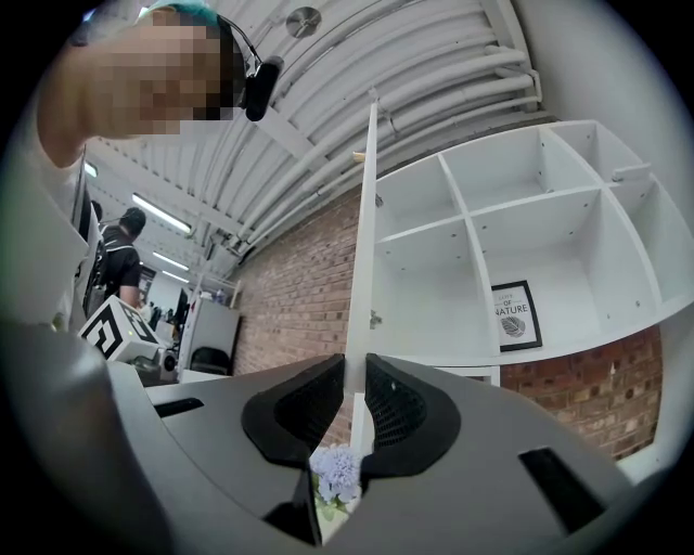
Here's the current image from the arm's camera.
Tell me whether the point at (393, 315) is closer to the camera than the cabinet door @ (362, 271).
Nope.
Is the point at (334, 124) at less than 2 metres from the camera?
Yep.
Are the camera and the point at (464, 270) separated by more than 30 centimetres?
Yep.
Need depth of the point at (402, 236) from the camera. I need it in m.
The point at (402, 236) sits about 0.437 metres away.
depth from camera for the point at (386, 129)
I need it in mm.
Roughly 847 millimetres.
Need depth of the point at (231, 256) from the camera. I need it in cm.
It's about 280.3 centimetres away.
